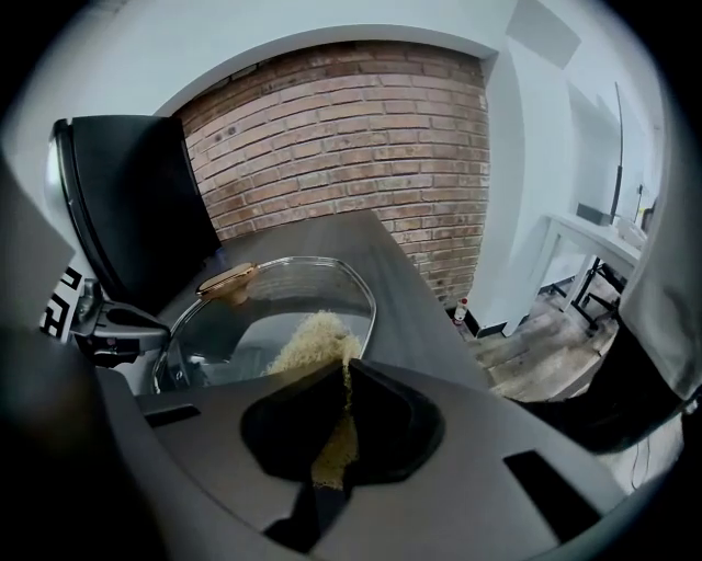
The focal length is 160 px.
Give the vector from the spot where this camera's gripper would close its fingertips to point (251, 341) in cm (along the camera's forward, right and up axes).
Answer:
(5.8, -10.1, -2.1)

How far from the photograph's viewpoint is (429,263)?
801mm

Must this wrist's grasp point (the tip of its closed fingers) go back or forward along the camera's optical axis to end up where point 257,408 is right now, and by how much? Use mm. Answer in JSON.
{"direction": "back", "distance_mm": 62}

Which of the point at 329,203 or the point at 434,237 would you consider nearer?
the point at 329,203

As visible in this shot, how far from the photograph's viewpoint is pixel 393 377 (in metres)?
0.076

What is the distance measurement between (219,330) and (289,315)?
0.341ft

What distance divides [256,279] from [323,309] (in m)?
0.171

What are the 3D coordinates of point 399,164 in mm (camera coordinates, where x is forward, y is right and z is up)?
(564, 205, 437)

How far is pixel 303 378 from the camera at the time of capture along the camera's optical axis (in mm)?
75

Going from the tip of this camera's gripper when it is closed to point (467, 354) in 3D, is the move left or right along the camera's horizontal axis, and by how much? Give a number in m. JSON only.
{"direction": "right", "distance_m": 0.110}

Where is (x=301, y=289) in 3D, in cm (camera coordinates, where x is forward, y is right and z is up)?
(23.5, -6.8, -2.0)

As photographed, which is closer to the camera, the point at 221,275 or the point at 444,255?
the point at 221,275

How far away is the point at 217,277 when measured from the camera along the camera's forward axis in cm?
15.7

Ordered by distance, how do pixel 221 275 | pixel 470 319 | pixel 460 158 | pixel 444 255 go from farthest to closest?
1. pixel 470 319
2. pixel 444 255
3. pixel 460 158
4. pixel 221 275

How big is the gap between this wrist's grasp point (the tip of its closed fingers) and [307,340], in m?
0.023

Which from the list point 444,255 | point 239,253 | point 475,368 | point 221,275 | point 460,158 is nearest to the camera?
point 475,368

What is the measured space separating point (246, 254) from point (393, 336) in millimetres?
458

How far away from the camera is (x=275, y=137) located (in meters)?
0.492

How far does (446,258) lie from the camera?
0.786 m

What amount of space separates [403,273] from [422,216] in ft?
1.879

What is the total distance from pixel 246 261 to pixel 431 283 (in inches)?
34.50

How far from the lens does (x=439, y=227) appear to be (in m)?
0.701

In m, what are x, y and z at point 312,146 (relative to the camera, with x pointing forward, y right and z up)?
(0.522, -0.133, 0.488)

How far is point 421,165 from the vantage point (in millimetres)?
563

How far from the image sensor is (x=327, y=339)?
0.112 meters

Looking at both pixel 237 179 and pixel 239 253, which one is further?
pixel 237 179

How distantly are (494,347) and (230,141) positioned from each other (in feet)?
5.509
